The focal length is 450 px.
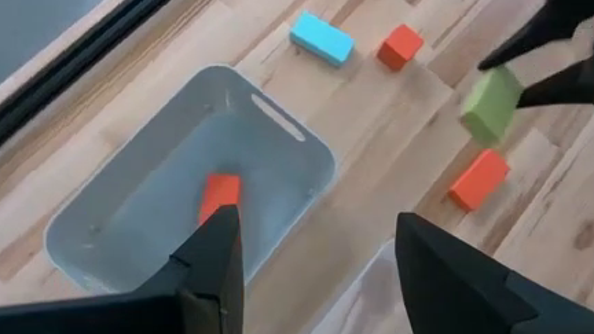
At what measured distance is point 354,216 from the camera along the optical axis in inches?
16.60

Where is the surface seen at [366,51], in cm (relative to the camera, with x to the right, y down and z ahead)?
(7.3, -12.0, 45.9)

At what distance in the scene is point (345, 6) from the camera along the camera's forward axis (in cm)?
46.7

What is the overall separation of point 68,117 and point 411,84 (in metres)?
0.336

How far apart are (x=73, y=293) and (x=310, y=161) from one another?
234 mm

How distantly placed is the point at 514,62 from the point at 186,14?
352 millimetres

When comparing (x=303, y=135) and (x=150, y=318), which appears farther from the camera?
(x=303, y=135)

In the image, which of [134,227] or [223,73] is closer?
[223,73]

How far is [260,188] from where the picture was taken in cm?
41.8

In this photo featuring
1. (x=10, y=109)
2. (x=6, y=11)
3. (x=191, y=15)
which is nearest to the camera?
(x=10, y=109)

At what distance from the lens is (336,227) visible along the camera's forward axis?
417 mm

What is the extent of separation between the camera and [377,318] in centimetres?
40.3

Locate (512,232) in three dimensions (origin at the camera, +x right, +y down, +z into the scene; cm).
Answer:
(21.4, 6.5, 43.5)

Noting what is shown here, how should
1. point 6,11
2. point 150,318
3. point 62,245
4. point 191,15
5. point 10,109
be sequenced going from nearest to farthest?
point 150,318
point 62,245
point 10,109
point 191,15
point 6,11

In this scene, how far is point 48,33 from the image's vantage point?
132.5 centimetres

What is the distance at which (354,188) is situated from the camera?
429 millimetres

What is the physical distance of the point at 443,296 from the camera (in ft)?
0.251

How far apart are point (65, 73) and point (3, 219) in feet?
0.456

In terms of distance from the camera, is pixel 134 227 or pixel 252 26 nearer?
pixel 134 227

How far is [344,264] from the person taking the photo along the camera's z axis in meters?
0.408

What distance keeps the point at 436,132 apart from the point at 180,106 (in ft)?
0.825

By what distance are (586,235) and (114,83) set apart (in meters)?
0.491

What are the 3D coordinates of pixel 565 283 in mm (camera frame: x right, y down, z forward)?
(263, 114, 426)
